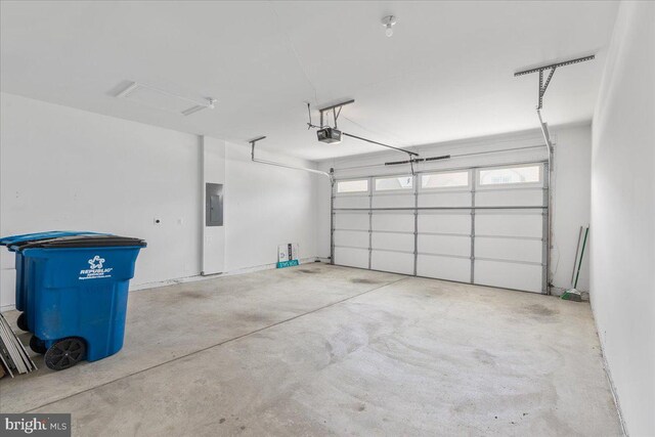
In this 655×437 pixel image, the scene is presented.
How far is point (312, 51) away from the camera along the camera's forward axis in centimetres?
295

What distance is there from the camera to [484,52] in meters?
2.95

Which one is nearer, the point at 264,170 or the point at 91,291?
the point at 91,291

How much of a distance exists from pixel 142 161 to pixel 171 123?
859 millimetres

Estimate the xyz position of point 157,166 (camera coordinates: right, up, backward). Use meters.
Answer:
(-3.16, 0.97, -5.69)

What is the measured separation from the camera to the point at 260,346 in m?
3.14

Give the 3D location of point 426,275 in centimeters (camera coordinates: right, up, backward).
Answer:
(225, -130, -698)

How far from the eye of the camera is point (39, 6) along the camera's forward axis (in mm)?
2354

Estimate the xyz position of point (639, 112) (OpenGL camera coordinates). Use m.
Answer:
(1.65, 0.56, -1.63)

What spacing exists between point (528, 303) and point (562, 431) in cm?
343

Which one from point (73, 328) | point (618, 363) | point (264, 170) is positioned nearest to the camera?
point (618, 363)

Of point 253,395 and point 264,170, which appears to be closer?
point 253,395

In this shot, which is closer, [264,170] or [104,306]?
[104,306]

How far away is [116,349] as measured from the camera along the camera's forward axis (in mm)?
2916

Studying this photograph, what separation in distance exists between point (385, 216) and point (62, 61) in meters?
6.38

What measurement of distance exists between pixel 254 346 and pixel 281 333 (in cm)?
43

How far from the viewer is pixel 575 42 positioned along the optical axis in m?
2.75

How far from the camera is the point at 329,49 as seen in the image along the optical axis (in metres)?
2.90

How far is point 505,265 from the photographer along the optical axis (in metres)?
5.97

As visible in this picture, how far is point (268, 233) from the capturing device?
780cm

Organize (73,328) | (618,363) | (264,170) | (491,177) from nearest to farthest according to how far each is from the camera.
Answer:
(618,363) < (73,328) < (491,177) < (264,170)

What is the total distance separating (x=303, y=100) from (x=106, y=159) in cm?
346

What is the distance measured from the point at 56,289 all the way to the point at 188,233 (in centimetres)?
375
